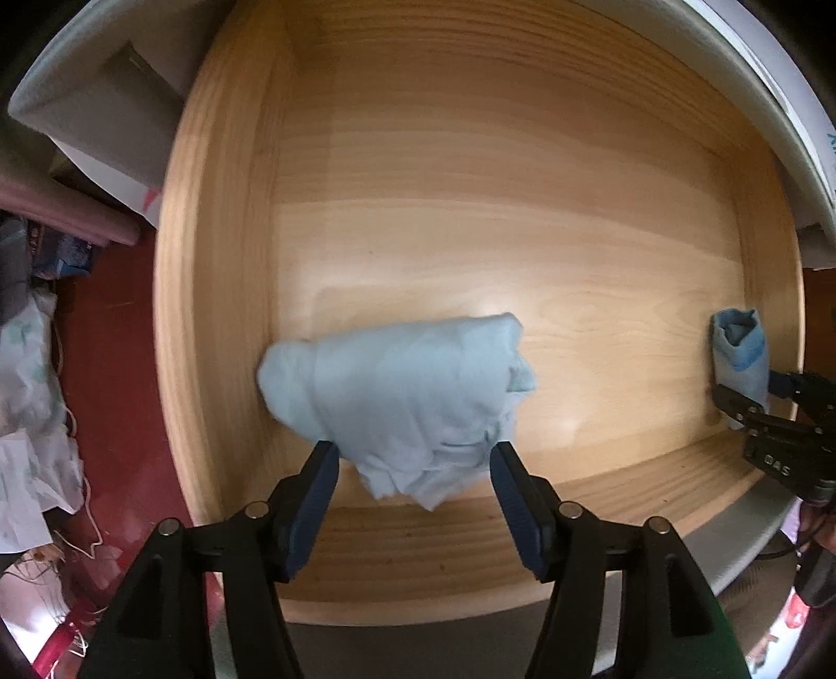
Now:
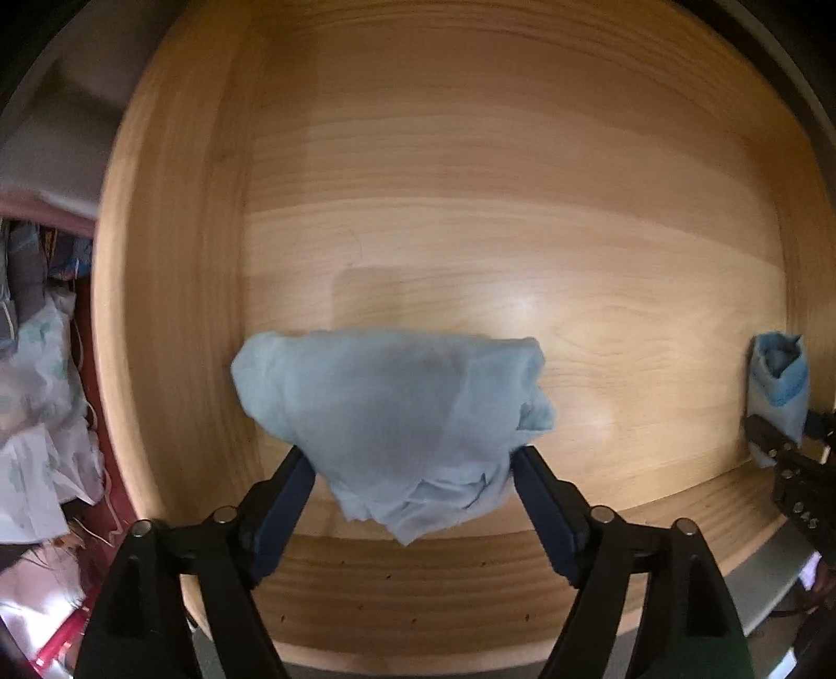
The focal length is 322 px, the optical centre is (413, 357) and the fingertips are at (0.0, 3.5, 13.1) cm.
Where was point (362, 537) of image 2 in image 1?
[382, 505]
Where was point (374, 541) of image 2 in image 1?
[391, 506]
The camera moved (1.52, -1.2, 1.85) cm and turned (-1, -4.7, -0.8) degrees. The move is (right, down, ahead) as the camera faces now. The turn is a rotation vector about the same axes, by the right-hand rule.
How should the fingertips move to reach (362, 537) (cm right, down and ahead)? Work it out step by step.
In image 1: (382, 505)
Lens distortion: too large to triangulate
Depth ≈ 13.6 cm
Right of the camera ≈ -2.4 cm
Down from the camera ≈ 8.7 cm
From the fingertips = (right, down, depth) - fingertips = (-2.4, 8.7, 13.6) - (0.0, 3.5, 13.1) = (-2.4, 5.2, 0.5) cm
Would closing now pinch that exact spot? no
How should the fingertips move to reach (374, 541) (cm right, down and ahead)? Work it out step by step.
In image 1: (391, 506)
Lens distortion: too large to triangulate
Depth ≈ 13.6 cm
Right of the camera ≈ -1.9 cm
Down from the camera ≈ 8.9 cm
From the fingertips = (right, down, depth) - fingertips = (-1.9, 8.9, 13.6) - (0.0, 3.5, 13.1) = (-1.9, 5.4, 0.5) cm
Would closing now pinch that exact spot? no
